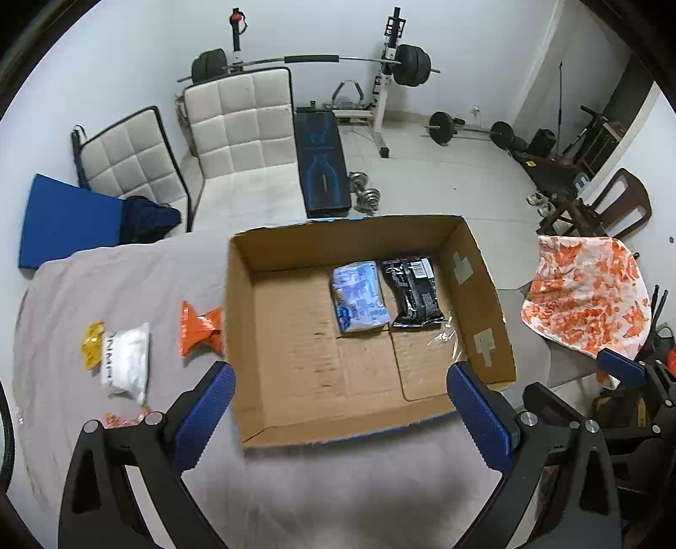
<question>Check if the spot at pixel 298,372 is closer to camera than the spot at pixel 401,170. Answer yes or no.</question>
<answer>yes</answer>
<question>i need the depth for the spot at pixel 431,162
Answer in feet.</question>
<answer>approximately 5.8 feet</answer>
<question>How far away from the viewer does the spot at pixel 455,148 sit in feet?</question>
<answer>approximately 6.3 feet</answer>
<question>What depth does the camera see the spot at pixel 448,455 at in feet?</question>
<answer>approximately 1.0 feet</answer>
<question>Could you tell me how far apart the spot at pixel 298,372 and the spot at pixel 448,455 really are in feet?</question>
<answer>approximately 0.9 feet</answer>
